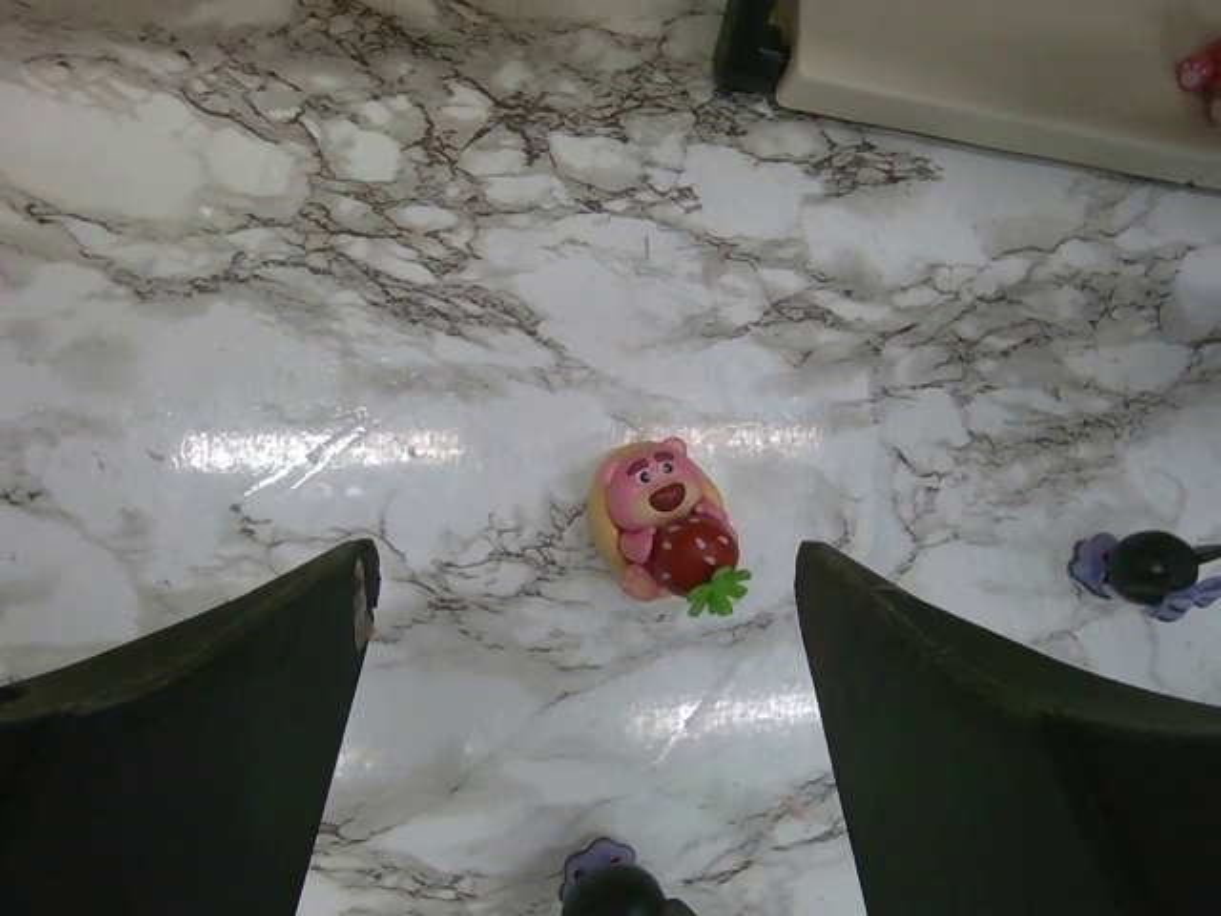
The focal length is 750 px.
How much distance separates the camera from the toy at (662, 533) in inches?
=> 10.5 in
Give your best guess for how wide the toy at (662, 533) is. I need it in inches.
=> 2.0 in
